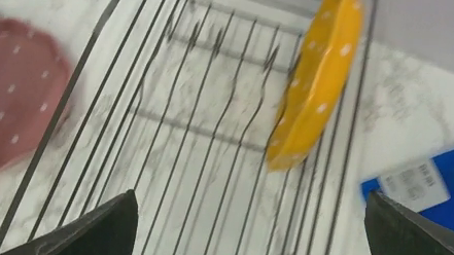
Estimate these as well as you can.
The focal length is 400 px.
The pink plate near (4, 78) sits, compared with the orange-yellow plate near (311, 95), to the left in the photo.
The horizontal direction the orange-yellow plate near (311, 95) must move in the image to reach the dish rack near (180, 76) is left.
toward the orange-yellow plate near (311, 95), the camera-relative depth direction for the dish rack near (180, 76): closer
the pink plate near (4, 78) is the destination; in depth from the camera, the orange-yellow plate near (311, 95) goes farther
